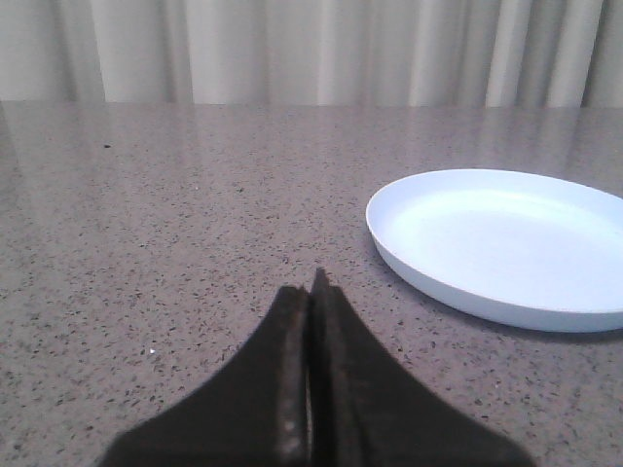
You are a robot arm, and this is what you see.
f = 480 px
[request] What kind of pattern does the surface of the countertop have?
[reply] The countertop has a fine speckled pattern.
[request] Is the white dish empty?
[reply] Yes, the white dish is empty.
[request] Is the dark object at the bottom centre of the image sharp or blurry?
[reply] Blurry.
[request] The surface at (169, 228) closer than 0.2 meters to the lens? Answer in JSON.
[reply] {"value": false}
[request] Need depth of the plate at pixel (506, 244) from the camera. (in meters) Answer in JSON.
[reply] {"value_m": 0.315}
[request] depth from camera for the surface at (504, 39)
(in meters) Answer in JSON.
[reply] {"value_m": 0.649}
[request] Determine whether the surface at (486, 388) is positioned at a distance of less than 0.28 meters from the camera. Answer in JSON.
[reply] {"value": true}
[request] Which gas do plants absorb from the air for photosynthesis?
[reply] Carbon dioxide.
